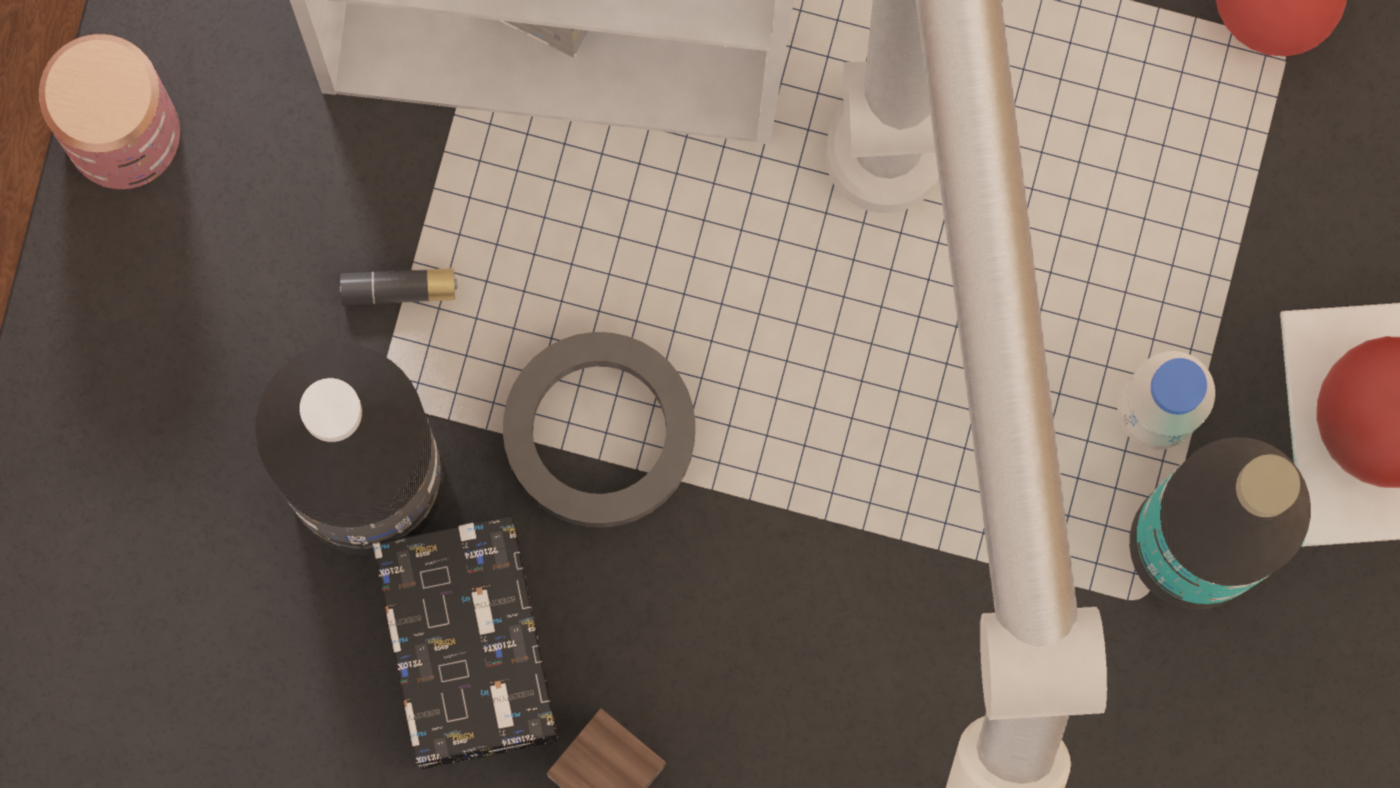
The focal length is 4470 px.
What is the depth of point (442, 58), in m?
2.57
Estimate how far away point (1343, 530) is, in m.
2.48
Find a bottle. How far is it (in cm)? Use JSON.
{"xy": [1220, 523], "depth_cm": 231.9}
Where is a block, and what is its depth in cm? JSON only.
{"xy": [606, 758], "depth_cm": 248.0}
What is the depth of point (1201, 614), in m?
2.54
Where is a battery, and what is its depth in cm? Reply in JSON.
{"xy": [398, 286], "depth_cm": 254.1}
